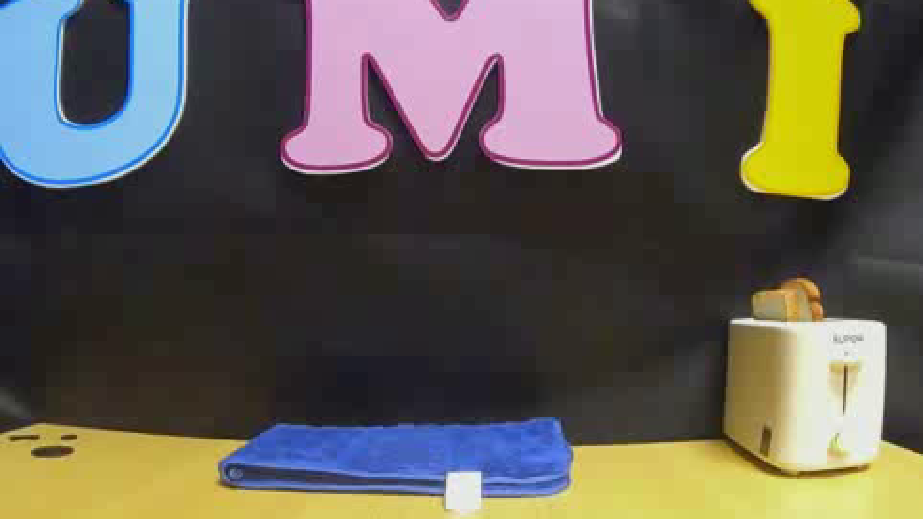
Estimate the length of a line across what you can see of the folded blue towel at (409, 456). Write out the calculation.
Physical size ~ 36.2 cm
Edges: (228, 456), (569, 456)
Size in pixels = 569 - 228 = 341 px
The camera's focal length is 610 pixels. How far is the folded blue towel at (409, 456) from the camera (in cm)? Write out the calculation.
Depth = focal length * physical size / size in pixels = 610 * 36.2 / 341 = 64.8 cm
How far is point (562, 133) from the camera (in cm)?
63.8
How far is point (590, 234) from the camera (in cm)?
67.5
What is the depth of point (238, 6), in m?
0.629
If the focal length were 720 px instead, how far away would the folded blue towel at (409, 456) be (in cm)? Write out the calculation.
Depth = focal length * physical size / size in pixels = 720 * 36.2 / 341 = 76.4 cm
